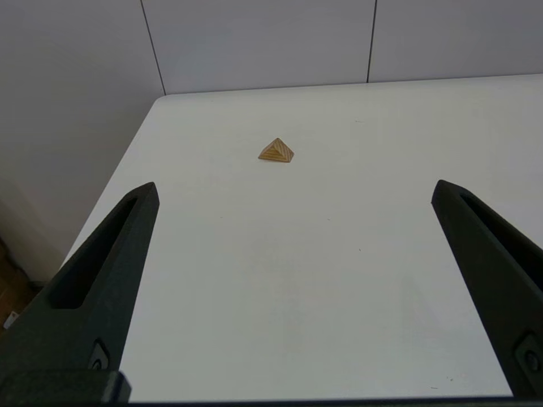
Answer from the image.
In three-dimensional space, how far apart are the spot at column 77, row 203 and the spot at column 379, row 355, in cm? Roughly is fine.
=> 87 cm
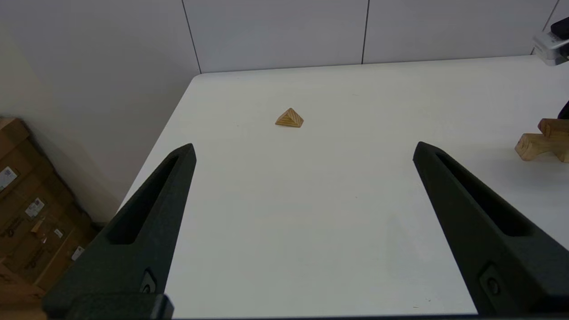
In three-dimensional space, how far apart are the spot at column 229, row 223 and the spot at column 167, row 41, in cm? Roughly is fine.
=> 53 cm
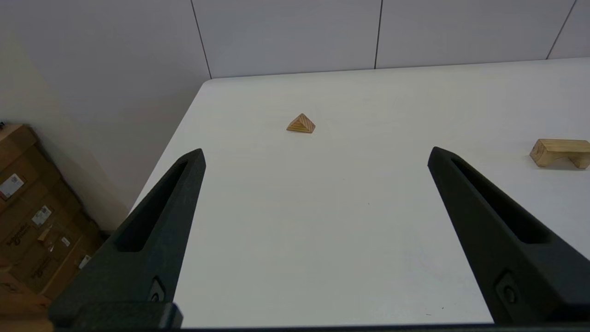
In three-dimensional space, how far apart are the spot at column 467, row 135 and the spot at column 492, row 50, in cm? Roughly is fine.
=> 34 cm
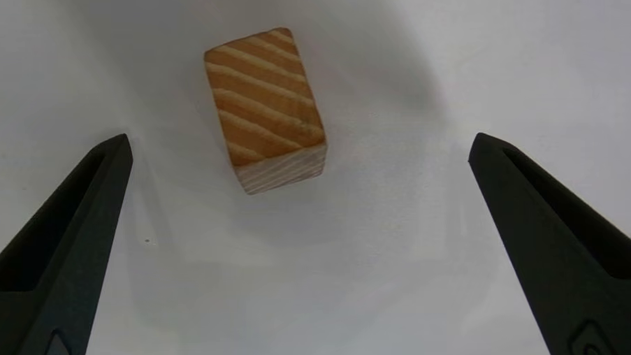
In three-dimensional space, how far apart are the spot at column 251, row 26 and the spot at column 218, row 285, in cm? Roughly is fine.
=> 9 cm
